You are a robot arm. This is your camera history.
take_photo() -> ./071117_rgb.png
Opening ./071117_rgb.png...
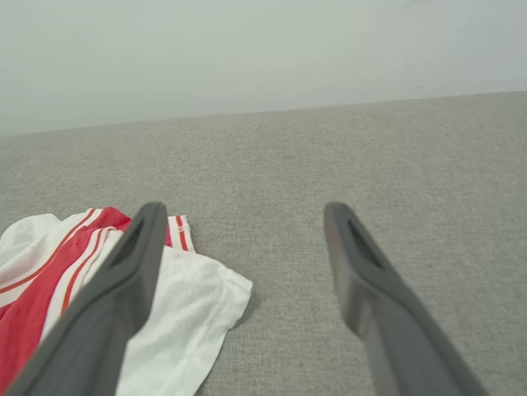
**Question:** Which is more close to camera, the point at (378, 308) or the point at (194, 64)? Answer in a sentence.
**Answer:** Comparing how far the point at (378, 308) and the point at (194, 64) are from the camera, the nearer is the point at (378, 308).

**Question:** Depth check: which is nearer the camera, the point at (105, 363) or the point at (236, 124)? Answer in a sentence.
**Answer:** Between the point at (105, 363) and the point at (236, 124), the one that comes first in depth is the point at (105, 363).

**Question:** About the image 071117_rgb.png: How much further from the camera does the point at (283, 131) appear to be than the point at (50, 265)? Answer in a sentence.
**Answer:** The distance from the camera to the point at (283, 131) exceeds that to the point at (50, 265) by 16.8 centimetres.

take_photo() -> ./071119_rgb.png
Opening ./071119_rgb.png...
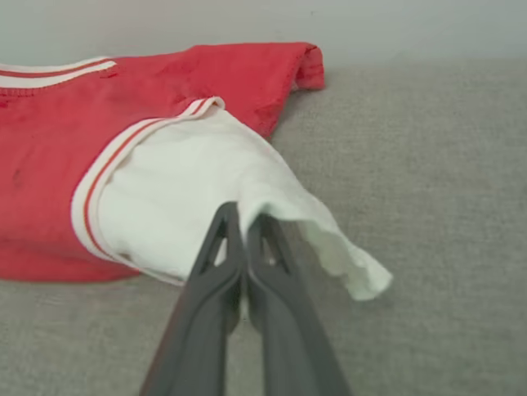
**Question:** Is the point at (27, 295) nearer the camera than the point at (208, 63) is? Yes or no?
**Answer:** yes

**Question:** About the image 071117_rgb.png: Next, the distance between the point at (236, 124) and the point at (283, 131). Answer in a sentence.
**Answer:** Measured in 3D, the distance from the point at (236, 124) to the point at (283, 131) is 6.2 centimetres.

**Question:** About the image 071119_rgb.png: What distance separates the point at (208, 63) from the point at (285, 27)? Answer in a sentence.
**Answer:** The point at (208, 63) and the point at (285, 27) sit about 18.3 centimetres from each other.

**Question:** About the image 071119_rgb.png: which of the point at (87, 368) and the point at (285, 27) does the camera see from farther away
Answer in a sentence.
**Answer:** Depth comparison of the point at (87, 368) and the point at (285, 27): the farther is the point at (285, 27).

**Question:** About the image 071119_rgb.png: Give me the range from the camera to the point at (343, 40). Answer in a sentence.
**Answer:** The scene depth at the point at (343, 40) is 41.3 centimetres.

